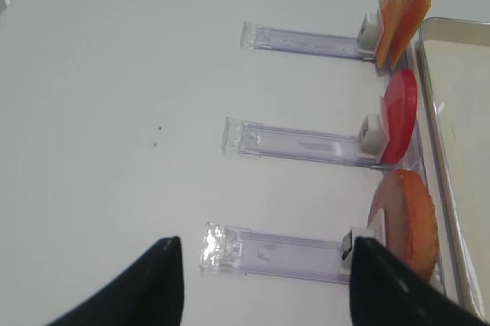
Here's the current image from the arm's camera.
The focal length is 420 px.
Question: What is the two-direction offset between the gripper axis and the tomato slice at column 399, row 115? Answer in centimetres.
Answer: Aligning the claw with the tomato slice at column 399, row 115 in the gripper's frame takes 11.1 cm to the right and 2.3 cm down.

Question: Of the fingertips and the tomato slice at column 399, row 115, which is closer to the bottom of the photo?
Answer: The fingertips are closer to the bottom edge than the tomato slice at column 399, row 115.

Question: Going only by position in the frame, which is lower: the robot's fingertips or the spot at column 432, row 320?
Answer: In the frame, the spot at column 432, row 320 appears lower than the robot's fingertips.

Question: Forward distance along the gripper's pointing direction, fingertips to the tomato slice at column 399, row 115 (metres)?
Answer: The tomato slice at column 399, row 115: 0.228 m.

